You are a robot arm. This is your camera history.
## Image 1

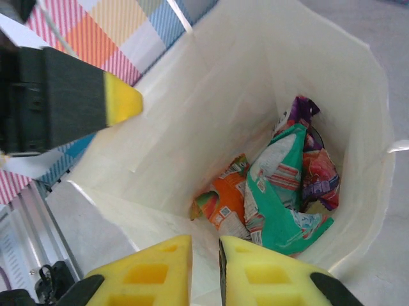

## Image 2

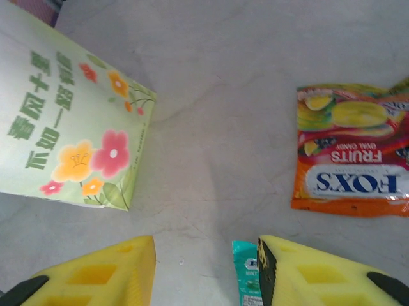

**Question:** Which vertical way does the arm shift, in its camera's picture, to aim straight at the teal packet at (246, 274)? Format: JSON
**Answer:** {"estimate": "down"}

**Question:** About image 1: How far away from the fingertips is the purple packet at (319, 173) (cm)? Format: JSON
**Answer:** {"estimate_cm": 21}

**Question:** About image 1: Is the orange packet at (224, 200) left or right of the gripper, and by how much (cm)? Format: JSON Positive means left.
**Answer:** {"left_cm": -3}

